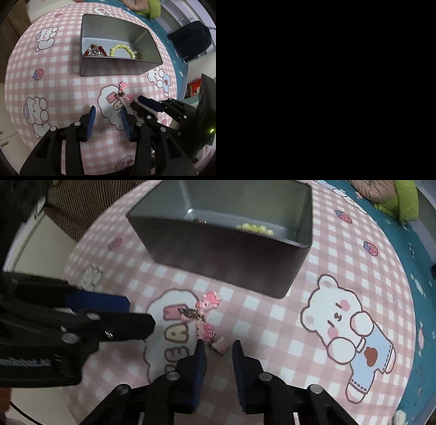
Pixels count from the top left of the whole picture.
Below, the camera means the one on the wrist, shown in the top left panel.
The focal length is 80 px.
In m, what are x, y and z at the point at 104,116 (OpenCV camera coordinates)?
(-0.007, 0.053, 0.143)

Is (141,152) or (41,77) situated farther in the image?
(41,77)

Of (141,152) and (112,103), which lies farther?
(112,103)

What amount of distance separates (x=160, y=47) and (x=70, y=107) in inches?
14.14

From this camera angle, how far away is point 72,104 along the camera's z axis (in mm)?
129

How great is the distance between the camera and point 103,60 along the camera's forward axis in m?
0.093

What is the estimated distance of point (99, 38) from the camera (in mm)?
168

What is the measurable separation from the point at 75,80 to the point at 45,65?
2.84 inches

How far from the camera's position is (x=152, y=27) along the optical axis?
2.745ft

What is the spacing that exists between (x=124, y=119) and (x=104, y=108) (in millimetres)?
57

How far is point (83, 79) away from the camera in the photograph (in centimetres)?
14.3

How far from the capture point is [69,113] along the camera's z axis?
124 millimetres

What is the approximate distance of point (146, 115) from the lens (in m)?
0.121

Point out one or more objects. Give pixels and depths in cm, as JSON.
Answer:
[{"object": "round bench", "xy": [56, 84], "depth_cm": 12.5}, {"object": "metal tin", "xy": [118, 67], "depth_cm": 12.6}]

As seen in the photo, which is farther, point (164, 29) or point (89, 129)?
point (164, 29)

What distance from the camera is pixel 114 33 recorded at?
0.156 metres

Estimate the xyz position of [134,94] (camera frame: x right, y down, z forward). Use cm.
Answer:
(5.7, 1.6, 17.2)

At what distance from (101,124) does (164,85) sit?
0.699 feet
